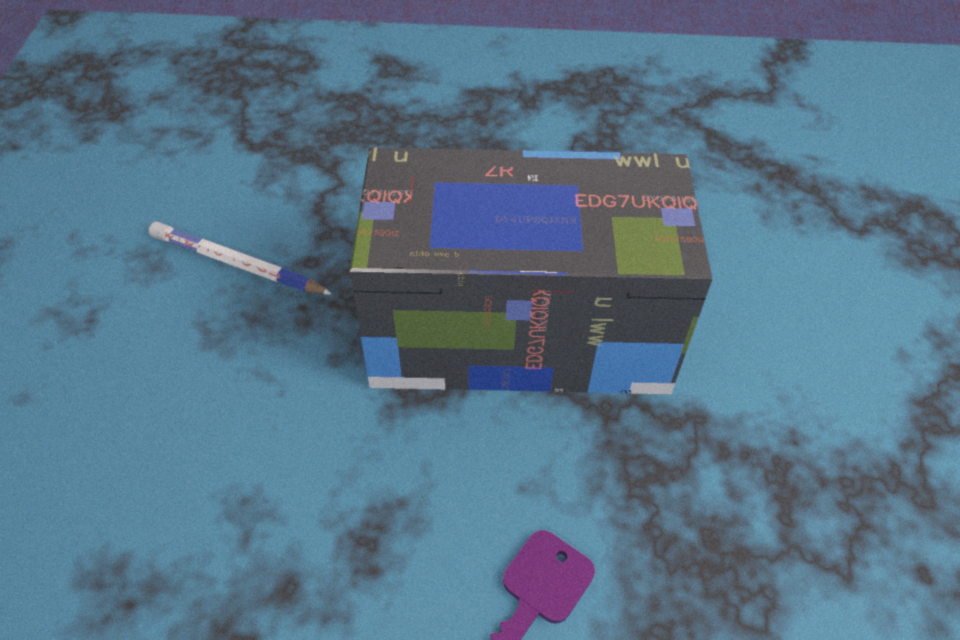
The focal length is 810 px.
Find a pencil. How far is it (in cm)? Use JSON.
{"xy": [235, 258], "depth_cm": 35.6}
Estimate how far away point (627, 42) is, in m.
0.472
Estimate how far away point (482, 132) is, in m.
0.421
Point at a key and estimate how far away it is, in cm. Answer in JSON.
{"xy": [544, 583], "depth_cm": 27.2}
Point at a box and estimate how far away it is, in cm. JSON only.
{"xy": [527, 270], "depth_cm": 26.8}
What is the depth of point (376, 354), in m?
0.305
